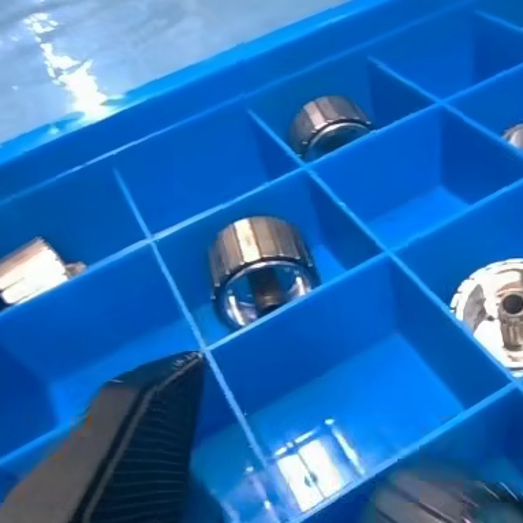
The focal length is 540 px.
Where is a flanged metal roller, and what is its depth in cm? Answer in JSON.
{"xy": [264, 268], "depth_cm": 16.4}
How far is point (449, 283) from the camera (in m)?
0.172
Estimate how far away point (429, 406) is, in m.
0.159
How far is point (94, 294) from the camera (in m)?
0.160
